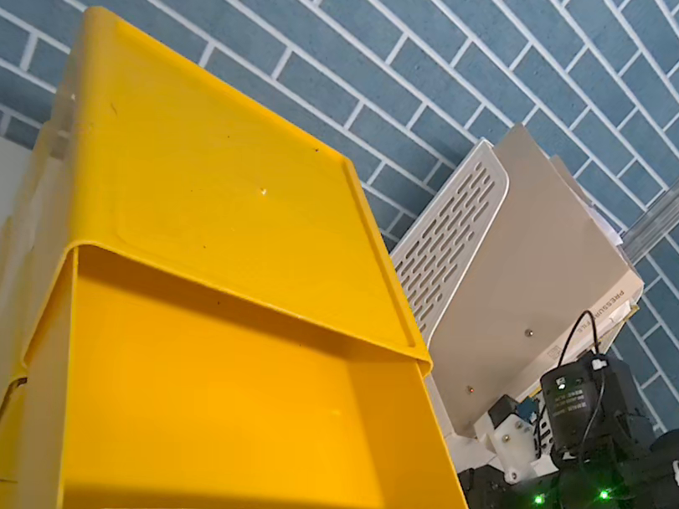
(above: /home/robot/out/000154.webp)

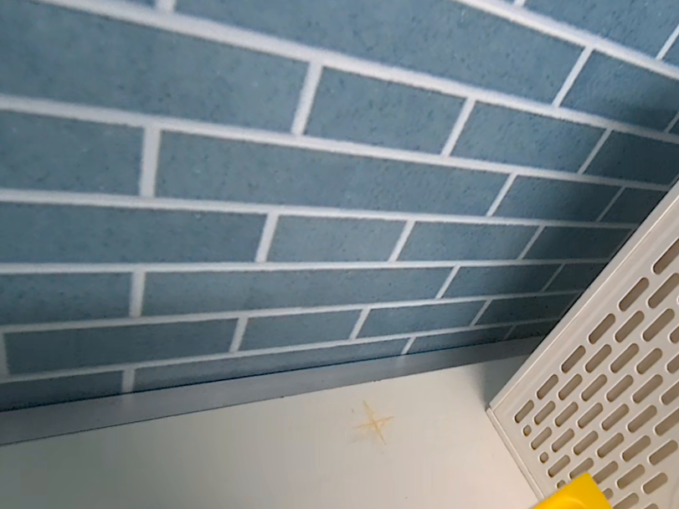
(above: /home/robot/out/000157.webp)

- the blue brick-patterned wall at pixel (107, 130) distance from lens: 26.6 centimeters
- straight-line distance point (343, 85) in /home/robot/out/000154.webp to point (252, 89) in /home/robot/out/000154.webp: 9.8 centimeters
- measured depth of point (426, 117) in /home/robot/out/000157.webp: 31.6 centimeters
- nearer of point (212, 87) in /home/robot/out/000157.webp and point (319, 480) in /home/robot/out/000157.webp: point (212, 87) in /home/robot/out/000157.webp
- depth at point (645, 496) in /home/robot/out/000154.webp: 31.8 centimeters
